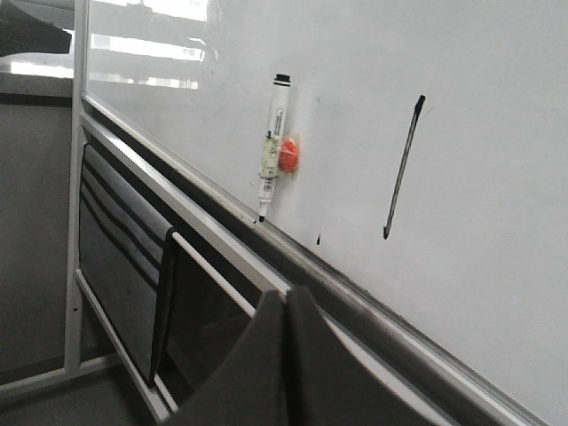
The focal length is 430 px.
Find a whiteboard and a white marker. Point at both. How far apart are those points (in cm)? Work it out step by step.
Whiteboard: at (470, 265), depth ≈ 27.5 cm
White marker: at (280, 90), depth ≈ 37.0 cm
Offset in the image plane ≈ 18.1 cm
Depth offset = 37.0 − 27.5 = 9.5 cm
Straight-line distance = √(offset in the image plane² + depth offset²) = √(18.1² + 9.5²) = 20.4 cm
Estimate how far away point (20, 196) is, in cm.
90.7
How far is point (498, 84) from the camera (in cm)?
25.3
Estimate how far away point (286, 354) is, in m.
0.093
